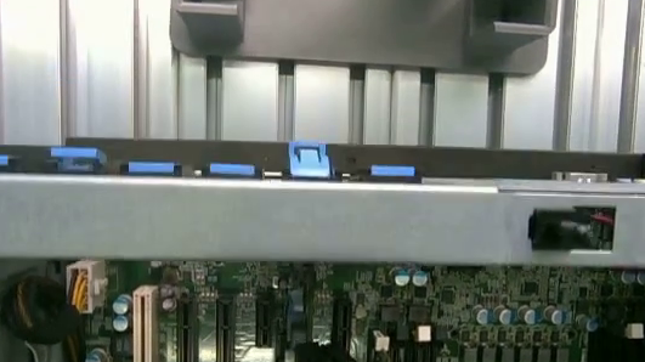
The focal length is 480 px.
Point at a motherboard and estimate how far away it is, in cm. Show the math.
Location: (179, 331)
Edges: (86, 343), (587, 355)
Span in pixels = sqrt((587 - 86)^2 + (355 - 343)^2) = 501 px
Actual span ≈ 27.4 cm
Distance from the camera = focal length * actual span / span in pixels = 480 * 27.4 / 501 = 26.3 cm
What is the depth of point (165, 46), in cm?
26.0
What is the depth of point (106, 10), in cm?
25.7
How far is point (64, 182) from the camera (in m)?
0.097
